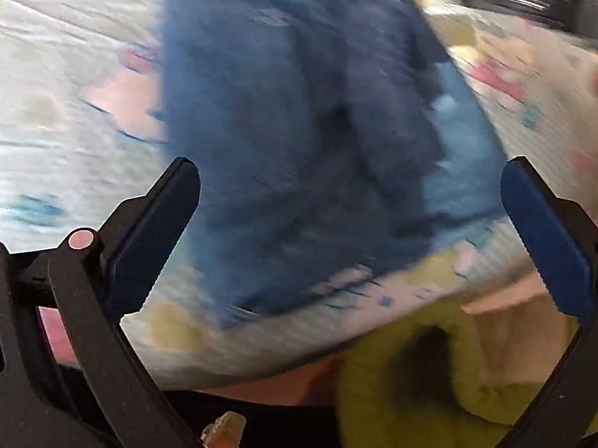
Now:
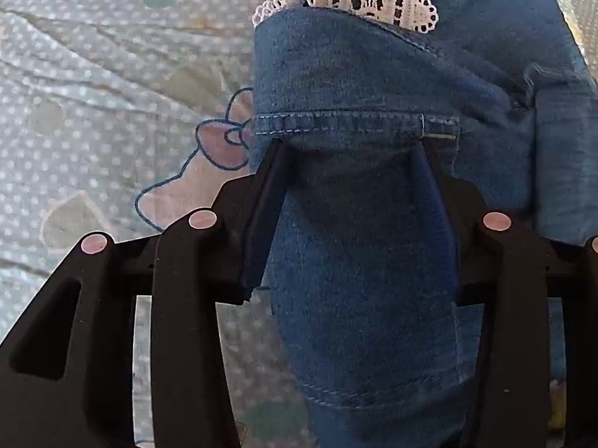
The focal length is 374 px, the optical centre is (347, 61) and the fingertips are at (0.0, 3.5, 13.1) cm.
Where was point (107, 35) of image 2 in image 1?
[69, 6]
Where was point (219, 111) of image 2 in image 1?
[140, 43]
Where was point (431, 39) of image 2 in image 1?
out of view
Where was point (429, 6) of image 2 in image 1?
out of view
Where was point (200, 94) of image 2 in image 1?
[128, 35]
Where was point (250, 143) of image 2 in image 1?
[159, 59]
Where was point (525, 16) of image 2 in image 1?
out of view
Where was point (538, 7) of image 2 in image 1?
out of view
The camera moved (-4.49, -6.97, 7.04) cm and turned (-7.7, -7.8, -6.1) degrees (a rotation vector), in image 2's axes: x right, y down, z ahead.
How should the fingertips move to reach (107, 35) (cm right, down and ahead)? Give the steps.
Match in image 1: (69, 6)
Lens distortion: too large to triangulate
Estimated depth ≈ 13.9 cm
Right of the camera ≈ -10.5 cm
Down from the camera ≈ -1.1 cm
Offset = (right, down, depth) − fingertips = (-10.5, -1.1, 13.9) − (0.0, 3.5, 13.1) = (-10.5, -4.6, 0.8) cm
Between the fingers? no
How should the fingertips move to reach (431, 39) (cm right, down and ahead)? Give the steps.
Match in image 1: out of view, so can't triangulate
Estimated depth ≈ 15.5 cm
Right of the camera = (x − centre x) × depth / focal length = (431 − 347) × 15.5 / 374 = 3.5 cm
Down from the camera = (y − centre y) × depth / focal length = (39 − 61) × 15.5 / 374 = -0.9 cm
Offset = (right, down, depth) − fingertips = (3.5, -0.9, 15.5) − (0.0, 3.5, 13.1) = (3.5, -4.4, 2.4) cm
Between the fingers? no
